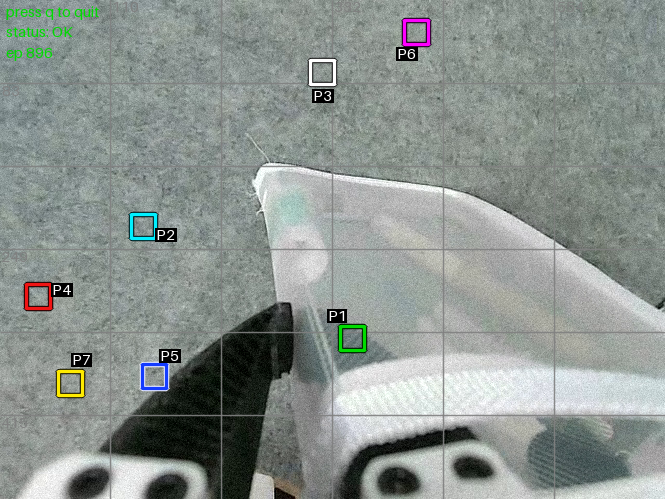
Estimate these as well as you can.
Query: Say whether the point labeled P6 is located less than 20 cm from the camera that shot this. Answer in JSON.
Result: {"value": false}
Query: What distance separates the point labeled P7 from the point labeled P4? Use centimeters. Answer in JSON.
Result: {"value_cm": 5.0}
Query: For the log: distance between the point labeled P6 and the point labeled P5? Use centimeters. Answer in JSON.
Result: {"value_cm": 25.0}
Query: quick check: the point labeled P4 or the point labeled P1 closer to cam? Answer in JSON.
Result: {"value": "point labeled P1"}
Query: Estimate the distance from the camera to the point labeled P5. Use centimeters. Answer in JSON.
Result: {"value_cm": 26.6}
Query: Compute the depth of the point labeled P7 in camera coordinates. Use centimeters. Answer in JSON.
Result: {"value_cm": 26.0}
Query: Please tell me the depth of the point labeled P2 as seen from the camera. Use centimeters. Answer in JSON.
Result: {"value_cm": 26.4}
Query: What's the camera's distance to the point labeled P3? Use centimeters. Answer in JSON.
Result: {"value_cm": 27.4}
